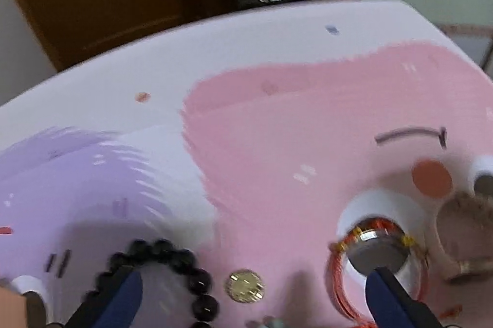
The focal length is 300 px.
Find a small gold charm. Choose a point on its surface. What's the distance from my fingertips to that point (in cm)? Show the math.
Where the fingertips would meet: at (250, 268), depth ≈ 13.1 cm
Small gold charm: at (245, 285), depth ≈ 16.7 cm
Ahead = object depth - fingertip depth = 16.7 - 13.1 = 3.6 cm
Right of the fingertips ≈ -0.3 cm
Down from the fingertips ≈ 2.1 cm
Distance = √(ahead² + right² + down²) = √(3.6² + (-0.3)² + 2.1²) = 4.2 cm
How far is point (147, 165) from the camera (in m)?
0.219
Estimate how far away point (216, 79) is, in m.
0.261
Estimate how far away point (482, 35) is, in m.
0.837
